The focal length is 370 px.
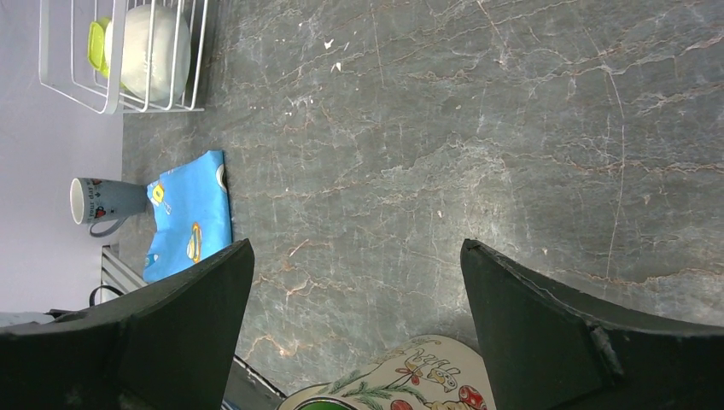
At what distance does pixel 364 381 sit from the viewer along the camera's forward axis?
0.655 feet

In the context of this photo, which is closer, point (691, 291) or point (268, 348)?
point (691, 291)

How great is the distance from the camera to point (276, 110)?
377mm

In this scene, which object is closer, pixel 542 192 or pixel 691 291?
pixel 691 291

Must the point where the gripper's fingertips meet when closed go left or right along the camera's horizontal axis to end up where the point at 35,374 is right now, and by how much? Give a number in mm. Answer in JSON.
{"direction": "left", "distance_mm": 45}

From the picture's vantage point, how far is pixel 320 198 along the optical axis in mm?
341

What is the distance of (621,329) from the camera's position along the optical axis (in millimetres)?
60

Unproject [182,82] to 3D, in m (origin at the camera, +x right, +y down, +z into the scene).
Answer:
(-0.208, -0.145, 0.429)

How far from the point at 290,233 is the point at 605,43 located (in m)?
0.29

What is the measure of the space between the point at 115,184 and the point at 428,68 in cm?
52.4

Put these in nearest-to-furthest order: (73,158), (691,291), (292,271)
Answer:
(691,291) → (292,271) → (73,158)

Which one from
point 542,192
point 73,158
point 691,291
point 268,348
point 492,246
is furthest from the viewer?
point 73,158

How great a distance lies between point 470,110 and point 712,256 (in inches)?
5.83

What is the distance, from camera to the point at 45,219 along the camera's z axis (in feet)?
2.15

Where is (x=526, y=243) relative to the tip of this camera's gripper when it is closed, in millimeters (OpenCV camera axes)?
(104, 6, 78)

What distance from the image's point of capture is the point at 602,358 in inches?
2.48

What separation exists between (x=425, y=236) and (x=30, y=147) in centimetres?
71.0

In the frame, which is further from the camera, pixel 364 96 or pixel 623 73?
pixel 364 96

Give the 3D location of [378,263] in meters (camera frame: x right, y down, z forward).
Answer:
(0.015, 0.046, 0.300)

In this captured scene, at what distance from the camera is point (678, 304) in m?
0.18

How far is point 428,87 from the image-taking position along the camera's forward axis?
0.875 feet

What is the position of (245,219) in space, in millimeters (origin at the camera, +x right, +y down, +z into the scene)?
(-130, 15, 417)

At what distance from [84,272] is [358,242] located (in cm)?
68.9

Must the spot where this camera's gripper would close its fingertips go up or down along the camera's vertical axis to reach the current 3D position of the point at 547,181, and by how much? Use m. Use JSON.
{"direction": "up", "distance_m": 0.031}

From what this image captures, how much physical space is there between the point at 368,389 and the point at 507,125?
0.18 metres

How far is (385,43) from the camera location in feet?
0.95

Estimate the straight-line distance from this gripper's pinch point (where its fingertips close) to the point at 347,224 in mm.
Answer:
171
